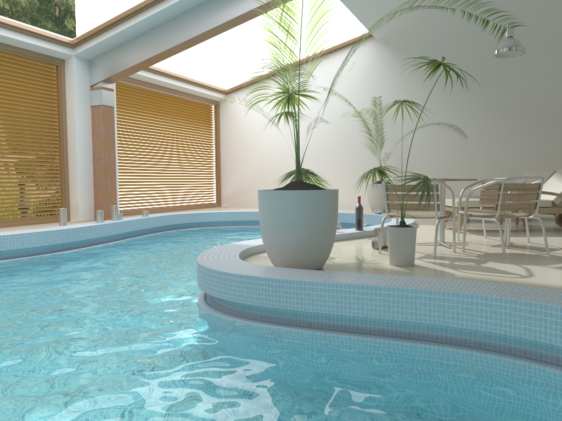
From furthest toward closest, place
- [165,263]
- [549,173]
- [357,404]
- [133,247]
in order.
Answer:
[549,173]
[133,247]
[165,263]
[357,404]

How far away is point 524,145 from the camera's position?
10.6 metres

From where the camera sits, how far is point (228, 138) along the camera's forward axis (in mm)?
13779

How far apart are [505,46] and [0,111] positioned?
8.65 metres

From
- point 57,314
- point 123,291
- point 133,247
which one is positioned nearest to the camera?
point 57,314

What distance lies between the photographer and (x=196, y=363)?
8.54 feet

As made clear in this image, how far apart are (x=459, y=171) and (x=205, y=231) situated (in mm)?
5969

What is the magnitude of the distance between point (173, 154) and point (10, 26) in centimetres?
515

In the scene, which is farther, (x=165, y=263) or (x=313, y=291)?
(x=165, y=263)

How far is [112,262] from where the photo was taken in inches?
236

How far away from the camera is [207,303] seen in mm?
3886

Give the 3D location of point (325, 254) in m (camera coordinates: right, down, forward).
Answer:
(0.35, 0.34, 3.84)

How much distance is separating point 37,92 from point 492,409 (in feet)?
29.6

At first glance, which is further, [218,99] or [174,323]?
[218,99]

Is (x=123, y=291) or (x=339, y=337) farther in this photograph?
(x=123, y=291)

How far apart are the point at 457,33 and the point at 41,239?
9.62 metres

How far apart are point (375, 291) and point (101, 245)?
18.8ft

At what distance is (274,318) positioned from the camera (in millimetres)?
3347

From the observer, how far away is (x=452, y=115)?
11238mm

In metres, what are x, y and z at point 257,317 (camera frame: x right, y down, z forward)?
(-0.16, 0.75, 3.42)

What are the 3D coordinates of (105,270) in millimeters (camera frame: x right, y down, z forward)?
(-1964, 671, 5433)

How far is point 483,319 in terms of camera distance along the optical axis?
2683mm

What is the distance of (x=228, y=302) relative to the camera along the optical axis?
3.61m
